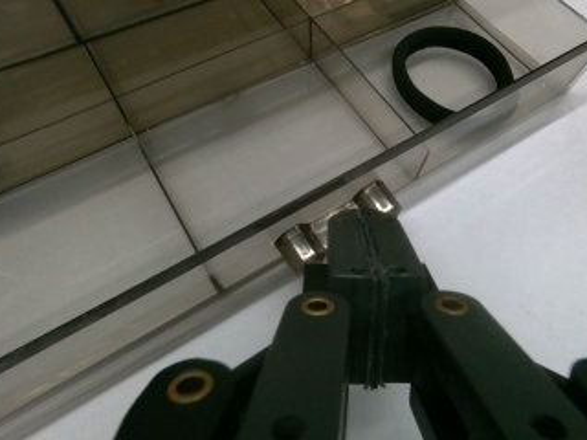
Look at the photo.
In camera coordinates, point (74, 162) has a depth of 5.7 inches.
Measured from the camera, point (199, 261) is 3.7 inches away.
The scene depth at point (413, 61) is 6.3 inches.
